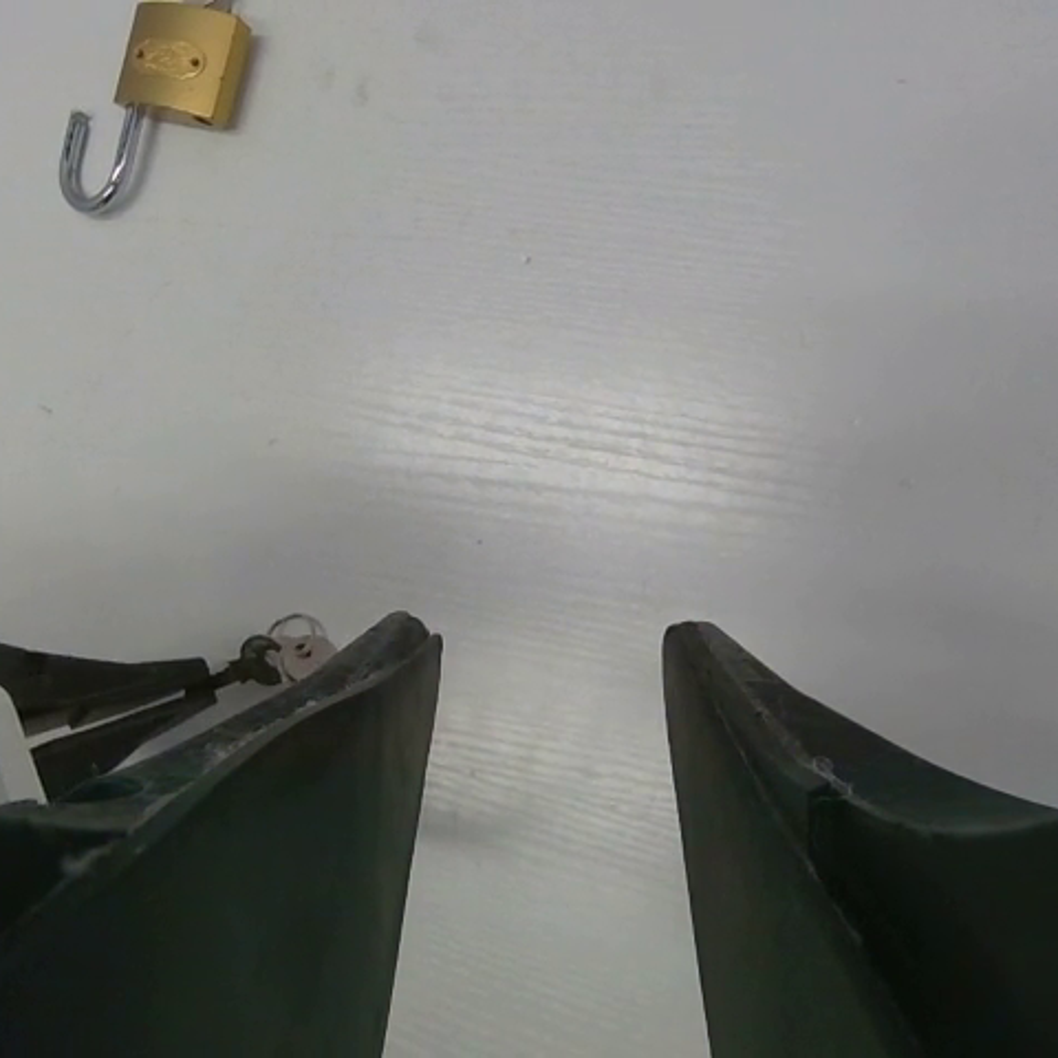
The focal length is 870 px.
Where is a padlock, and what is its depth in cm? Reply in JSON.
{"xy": [186, 54], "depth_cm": 32.1}
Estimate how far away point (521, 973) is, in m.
0.290
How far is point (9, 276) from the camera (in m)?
0.359
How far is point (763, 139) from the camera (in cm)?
27.9
